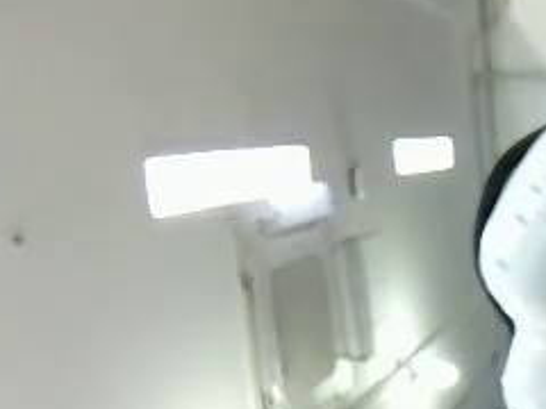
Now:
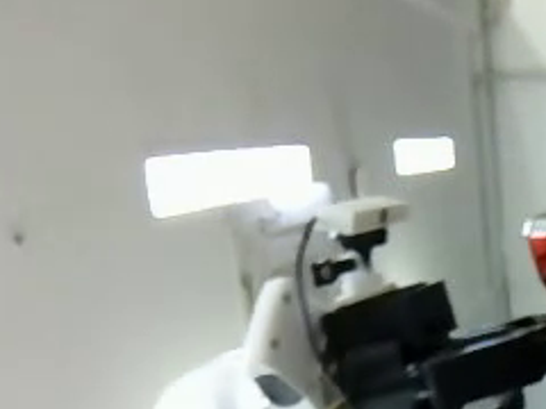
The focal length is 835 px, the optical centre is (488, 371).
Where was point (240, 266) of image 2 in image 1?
[239, 267]
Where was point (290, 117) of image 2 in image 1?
[289, 117]
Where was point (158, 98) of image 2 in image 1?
[157, 99]
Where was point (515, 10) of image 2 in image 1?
[514, 9]
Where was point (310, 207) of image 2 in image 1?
[309, 208]
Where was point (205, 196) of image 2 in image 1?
[205, 196]
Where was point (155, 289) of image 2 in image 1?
[155, 290]
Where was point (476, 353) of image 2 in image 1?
moved
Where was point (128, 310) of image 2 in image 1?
[128, 310]
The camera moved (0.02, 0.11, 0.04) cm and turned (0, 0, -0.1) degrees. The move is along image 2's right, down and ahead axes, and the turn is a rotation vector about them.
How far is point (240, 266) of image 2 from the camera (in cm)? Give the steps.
In image 1: (239, 267)
Lens distortion: too large to triangulate
Depth ~ 275.0 cm
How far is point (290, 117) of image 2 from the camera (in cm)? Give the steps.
In image 1: (289, 117)
Lens distortion: too large to triangulate
Depth ~ 313.4 cm
